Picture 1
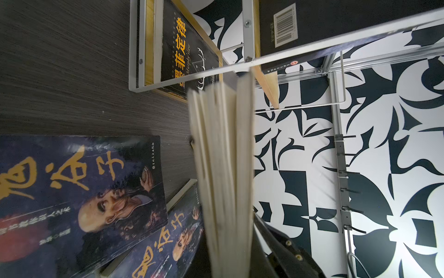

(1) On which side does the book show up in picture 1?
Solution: left
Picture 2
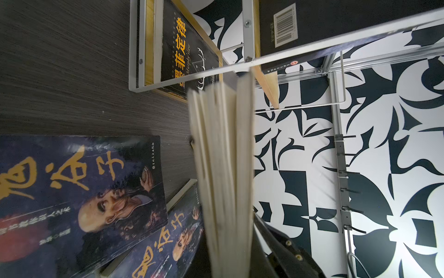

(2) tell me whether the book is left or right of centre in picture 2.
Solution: left
